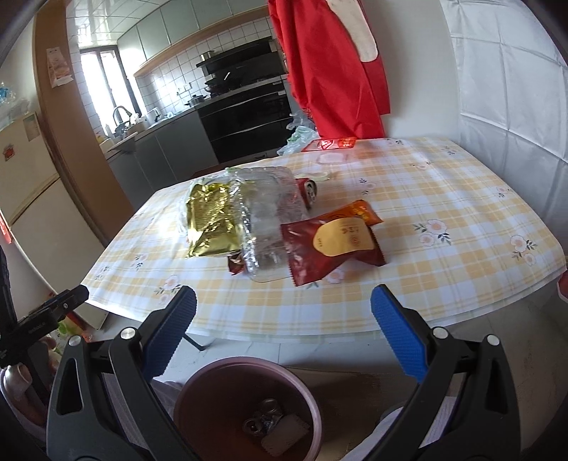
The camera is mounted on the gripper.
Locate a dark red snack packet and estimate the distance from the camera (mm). <334, 248>, 255 mm
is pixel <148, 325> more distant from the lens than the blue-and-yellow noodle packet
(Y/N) I can't see the blue-and-yellow noodle packet here.
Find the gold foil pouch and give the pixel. <209, 220>
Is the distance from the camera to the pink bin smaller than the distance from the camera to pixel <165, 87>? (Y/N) Y
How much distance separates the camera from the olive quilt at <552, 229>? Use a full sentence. This photo doesn't show any olive quilt.
